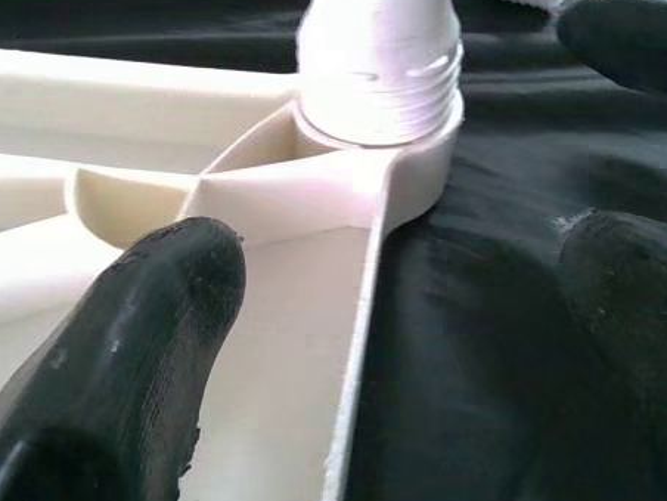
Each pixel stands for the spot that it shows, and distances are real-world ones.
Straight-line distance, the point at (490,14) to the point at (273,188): 18.9 centimeters.
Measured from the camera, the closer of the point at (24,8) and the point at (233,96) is the point at (233,96).
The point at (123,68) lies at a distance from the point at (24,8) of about 15.2 centimeters.
